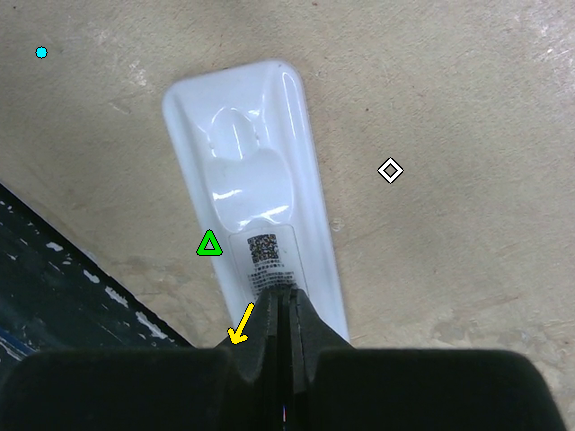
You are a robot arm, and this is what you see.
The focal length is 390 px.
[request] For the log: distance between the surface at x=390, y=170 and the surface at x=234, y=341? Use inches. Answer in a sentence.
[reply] A straight line from the surface at x=390, y=170 to the surface at x=234, y=341 would be 3.8 inches long.
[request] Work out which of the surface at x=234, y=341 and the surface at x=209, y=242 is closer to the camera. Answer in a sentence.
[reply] Between the surface at x=234, y=341 and the surface at x=209, y=242, the one that comes first in depth is the surface at x=234, y=341.
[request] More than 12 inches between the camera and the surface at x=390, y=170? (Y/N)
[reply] N
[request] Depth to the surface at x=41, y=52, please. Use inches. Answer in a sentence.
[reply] The z-distance from the camera to the surface at x=41, y=52 is 5.6 inches.
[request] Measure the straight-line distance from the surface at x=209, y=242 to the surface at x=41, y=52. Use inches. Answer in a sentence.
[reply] The actual distance between the surface at x=209, y=242 and the surface at x=41, y=52 is close to 3.6 inches.
